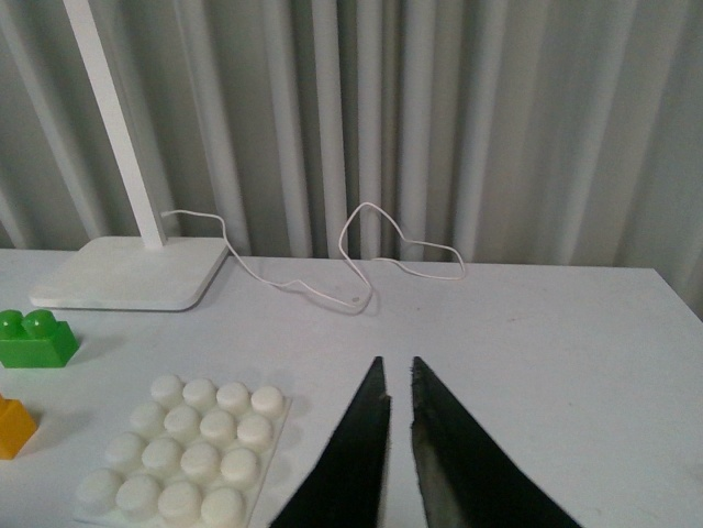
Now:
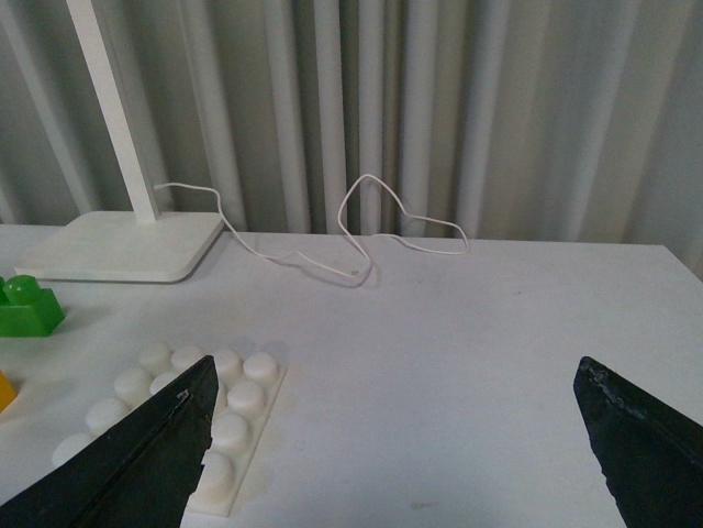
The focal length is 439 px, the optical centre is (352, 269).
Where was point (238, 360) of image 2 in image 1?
[247, 393]
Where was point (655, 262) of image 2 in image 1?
[644, 286]
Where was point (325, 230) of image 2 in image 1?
[327, 253]
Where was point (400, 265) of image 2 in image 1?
[399, 291]
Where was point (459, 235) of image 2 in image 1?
[456, 259]
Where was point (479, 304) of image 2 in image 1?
[474, 331]
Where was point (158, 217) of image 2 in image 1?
[165, 243]
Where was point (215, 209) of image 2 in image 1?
[220, 234]
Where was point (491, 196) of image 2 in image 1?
[487, 220]
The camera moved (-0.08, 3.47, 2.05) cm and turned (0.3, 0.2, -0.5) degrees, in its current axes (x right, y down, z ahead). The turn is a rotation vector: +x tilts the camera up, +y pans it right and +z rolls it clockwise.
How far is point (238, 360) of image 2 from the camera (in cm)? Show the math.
In image 1: (247, 393)
Lens distortion: small
Corrected for the turn = (247, 393) rotated by (-0.3, -0.2, 0.5) degrees = (244, 395)
Disparity in y = 395 - 360 = 35 px
Pixels from centre = 395 - 269 = 126 px
Depth = (focal length * move down - pixels from centre * move ahead) / disparity = (439 * 3.47 - 126 * 2.05) / 35 = (1523.33 - 258.3) / 35 = 1265.03 / 35 = 36.1 cm
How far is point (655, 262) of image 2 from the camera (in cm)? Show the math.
In image 1: (644, 286)
Lens distortion: small
Corrected for the turn = (644, 286) rotated by (-0.3, -0.2, 0.5) degrees = (642, 291)
Disparity in y = 291 - 262 = 29 px
Pixels from centre = 291 - 269 = 22 px
Depth = (focal length * move down - pixels from centre * move ahead) / disparity = (439 * 3.47 - 22 * 2.05) / 29 = (1523.33 - 45.1) / 29 = 1478.23 / 29 = 51.0 cm
